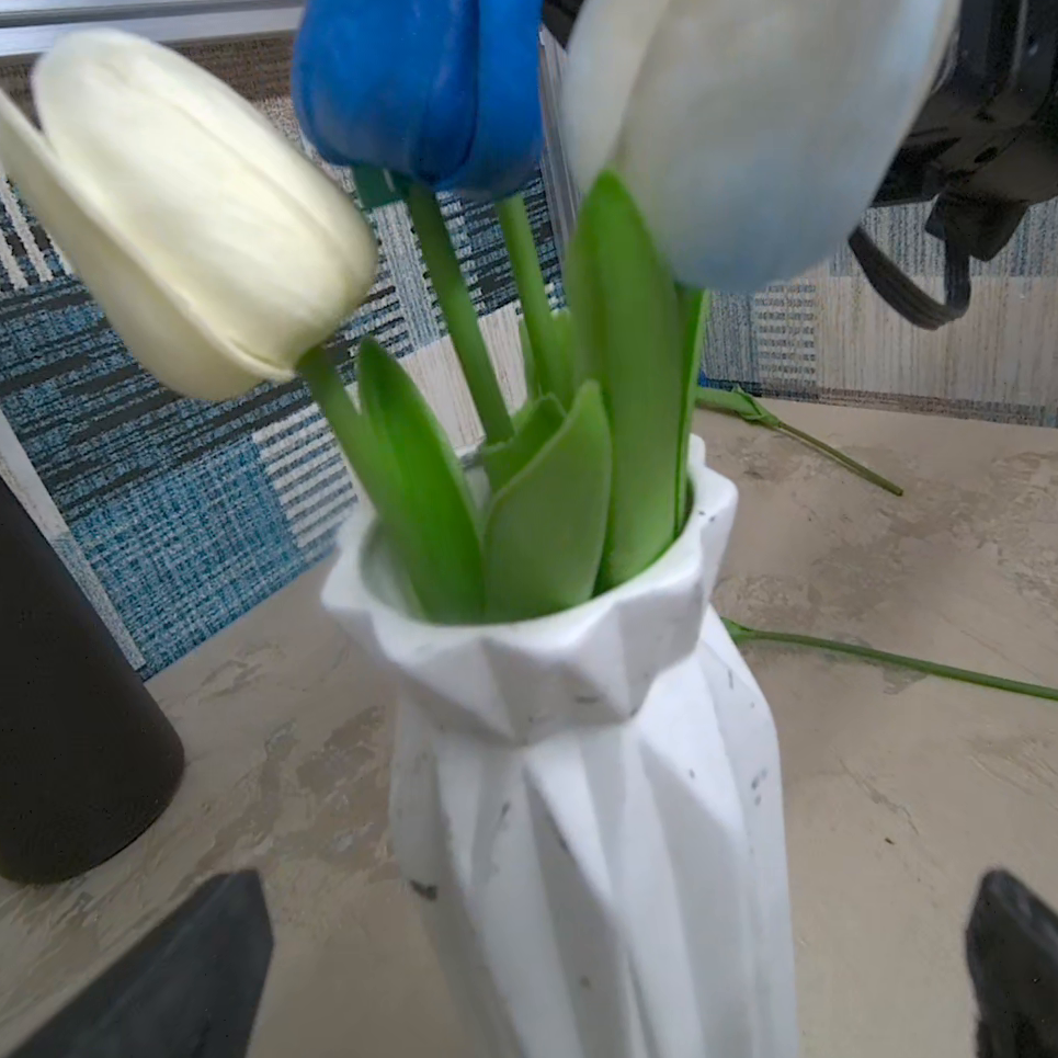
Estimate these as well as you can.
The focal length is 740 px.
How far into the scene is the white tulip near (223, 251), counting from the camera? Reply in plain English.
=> 3.6 in.
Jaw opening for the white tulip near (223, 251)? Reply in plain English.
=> I'd say 1.2 in.
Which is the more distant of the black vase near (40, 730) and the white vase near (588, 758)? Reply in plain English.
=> The black vase sits farther back.
